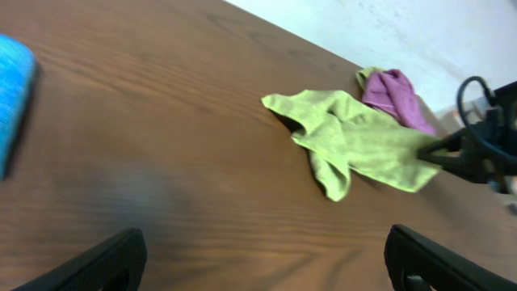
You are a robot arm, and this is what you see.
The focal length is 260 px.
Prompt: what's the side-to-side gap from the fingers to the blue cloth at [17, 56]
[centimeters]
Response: Around 19.2 cm left.

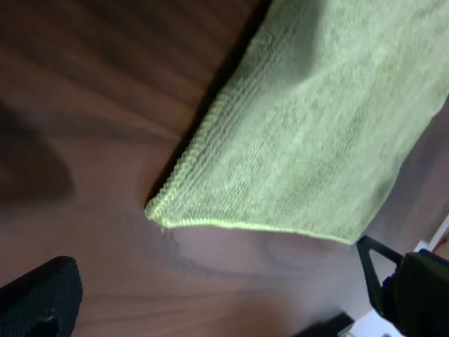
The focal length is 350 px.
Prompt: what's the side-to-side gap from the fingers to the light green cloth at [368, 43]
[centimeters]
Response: Around 7.5 cm right.

